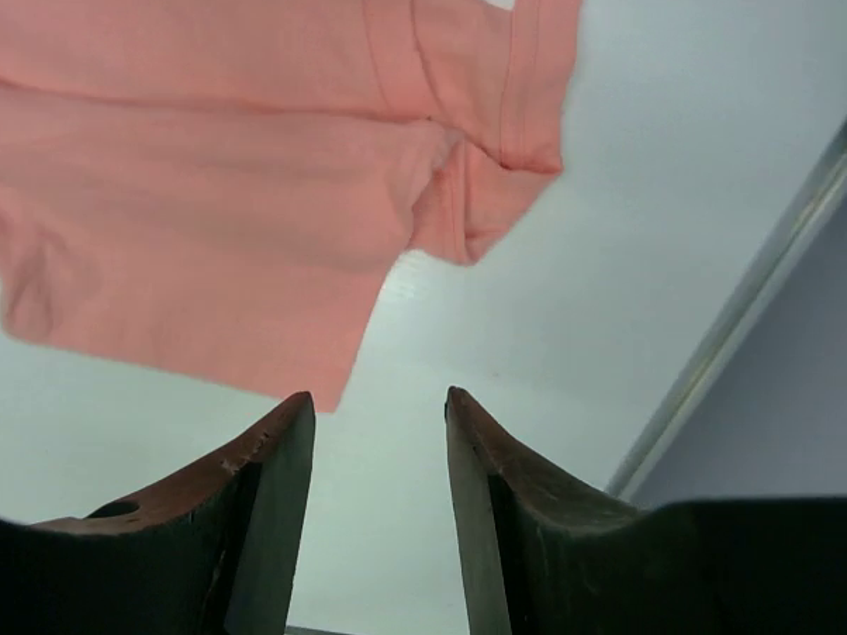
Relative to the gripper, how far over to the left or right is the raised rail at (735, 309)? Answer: Right by 20.1 cm.
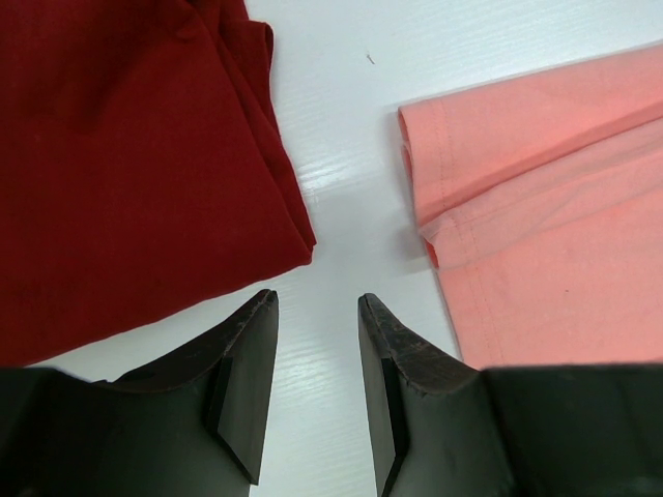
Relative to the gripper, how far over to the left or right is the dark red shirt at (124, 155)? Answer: Left by 10.4 cm.
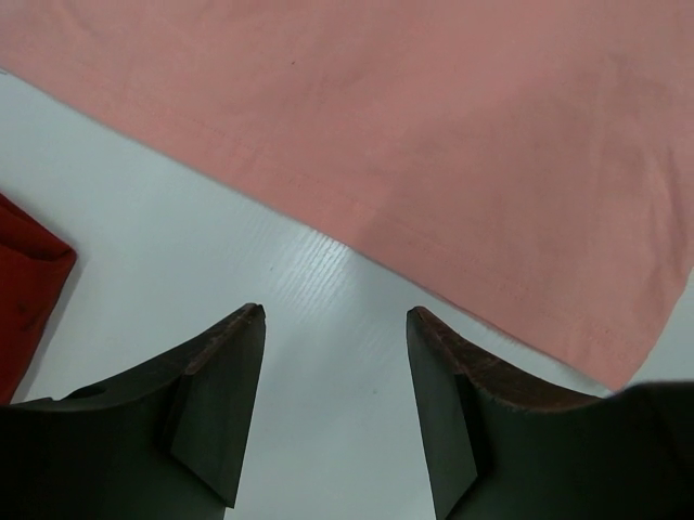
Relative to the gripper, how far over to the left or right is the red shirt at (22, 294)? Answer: Left by 17.8 cm.
